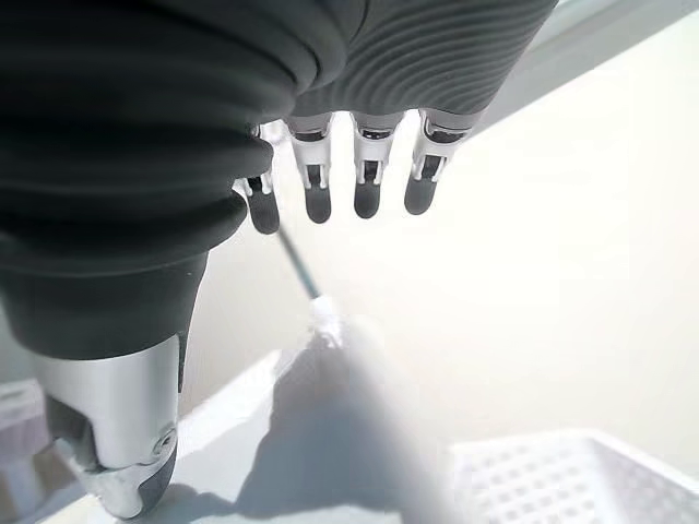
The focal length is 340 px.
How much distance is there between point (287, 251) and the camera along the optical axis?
502mm
